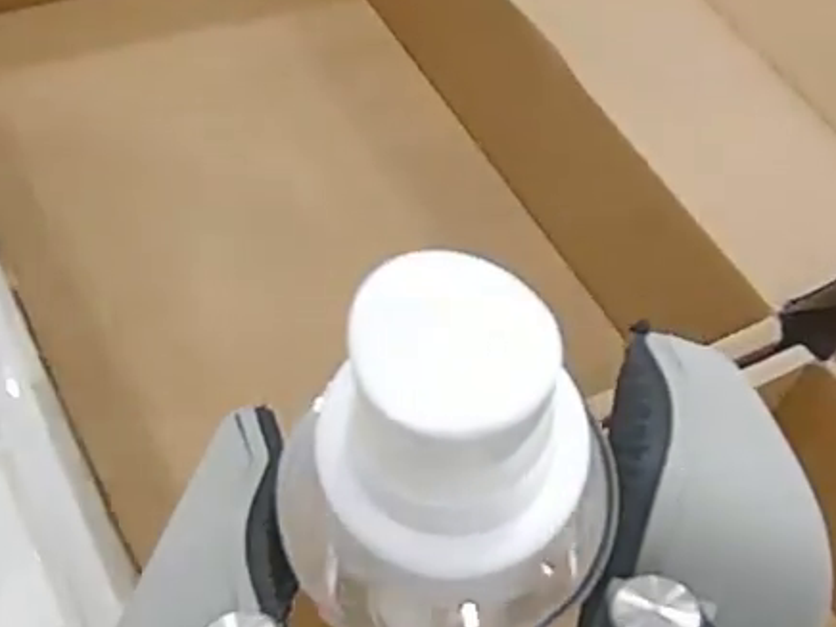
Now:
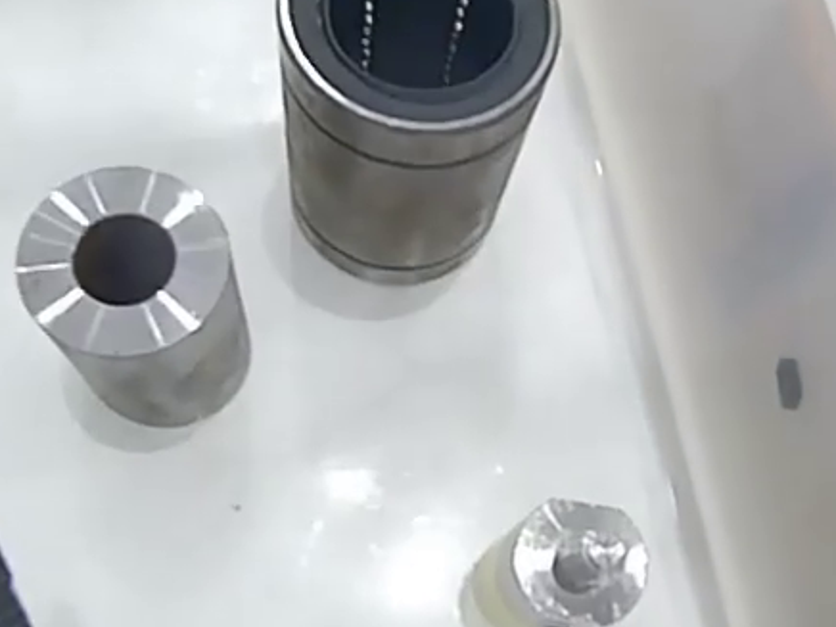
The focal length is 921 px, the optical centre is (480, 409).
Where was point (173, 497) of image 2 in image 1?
out of view
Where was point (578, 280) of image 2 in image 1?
out of view
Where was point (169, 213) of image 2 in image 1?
out of view
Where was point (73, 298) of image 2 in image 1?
out of view
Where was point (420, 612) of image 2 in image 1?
out of view
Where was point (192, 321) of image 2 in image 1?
out of view
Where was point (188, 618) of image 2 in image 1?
out of view
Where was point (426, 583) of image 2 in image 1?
out of view
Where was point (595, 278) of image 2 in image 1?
out of view
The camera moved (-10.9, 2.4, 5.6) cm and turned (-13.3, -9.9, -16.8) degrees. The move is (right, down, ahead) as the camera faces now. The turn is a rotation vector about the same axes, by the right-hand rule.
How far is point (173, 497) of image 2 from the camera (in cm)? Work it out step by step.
In image 1: out of view, so can't triangulate
Depth ~ 20.5 cm
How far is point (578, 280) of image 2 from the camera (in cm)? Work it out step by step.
In image 1: out of view, so can't triangulate
Depth ~ 23.2 cm
